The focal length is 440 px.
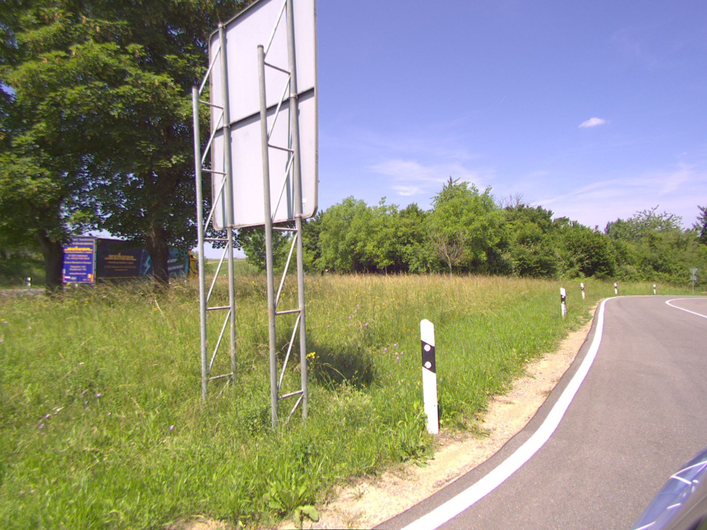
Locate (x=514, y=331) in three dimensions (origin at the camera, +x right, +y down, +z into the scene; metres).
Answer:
(3.57, 1.42, 9.98)

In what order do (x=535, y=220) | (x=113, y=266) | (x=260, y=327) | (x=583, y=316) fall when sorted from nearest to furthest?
(x=260, y=327) < (x=583, y=316) < (x=113, y=266) < (x=535, y=220)

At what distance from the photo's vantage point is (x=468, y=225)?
37467 mm

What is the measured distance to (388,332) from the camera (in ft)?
29.9

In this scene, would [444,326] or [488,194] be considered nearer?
[444,326]

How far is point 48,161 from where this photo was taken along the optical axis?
1126 cm

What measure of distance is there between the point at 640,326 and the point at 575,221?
4553cm

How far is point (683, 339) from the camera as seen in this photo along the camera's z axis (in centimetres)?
1002

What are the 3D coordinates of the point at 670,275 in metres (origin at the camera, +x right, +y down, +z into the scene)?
(38.82, 1.24, 55.63)

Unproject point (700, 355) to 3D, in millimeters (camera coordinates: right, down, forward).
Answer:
(6126, 1537, 8071)

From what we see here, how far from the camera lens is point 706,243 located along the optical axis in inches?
2405

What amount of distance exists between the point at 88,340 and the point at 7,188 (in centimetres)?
642

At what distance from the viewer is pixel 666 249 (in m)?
57.4

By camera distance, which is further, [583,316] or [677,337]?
[583,316]

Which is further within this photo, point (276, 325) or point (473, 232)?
point (473, 232)

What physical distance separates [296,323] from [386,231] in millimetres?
35029

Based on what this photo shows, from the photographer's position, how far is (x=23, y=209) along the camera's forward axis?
13.7 metres

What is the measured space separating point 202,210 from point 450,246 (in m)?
36.7

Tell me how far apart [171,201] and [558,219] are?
172 feet

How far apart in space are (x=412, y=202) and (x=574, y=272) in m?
18.2

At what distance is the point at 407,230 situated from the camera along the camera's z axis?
45051 millimetres

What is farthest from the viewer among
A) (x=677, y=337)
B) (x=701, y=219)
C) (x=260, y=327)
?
(x=701, y=219)

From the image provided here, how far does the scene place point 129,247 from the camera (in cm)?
1509
